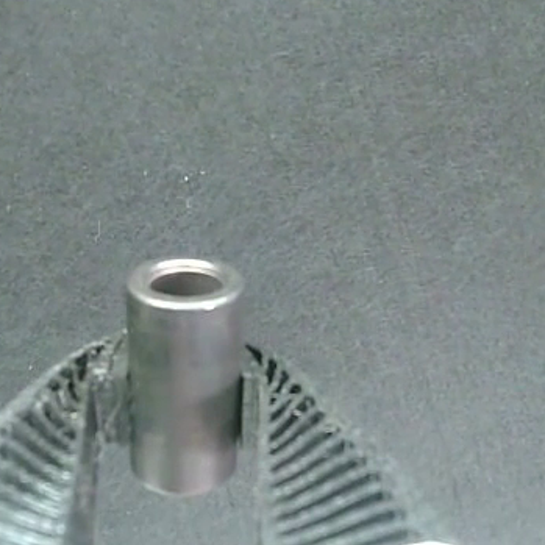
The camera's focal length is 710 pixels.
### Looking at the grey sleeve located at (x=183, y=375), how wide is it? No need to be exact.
Around 2 centimetres across.

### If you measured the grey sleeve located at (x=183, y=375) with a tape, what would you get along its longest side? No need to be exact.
I'd put the grey sleeve located at (x=183, y=375) at 4 centimetres.

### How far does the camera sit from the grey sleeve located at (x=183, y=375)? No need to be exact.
12 centimetres from the camera.

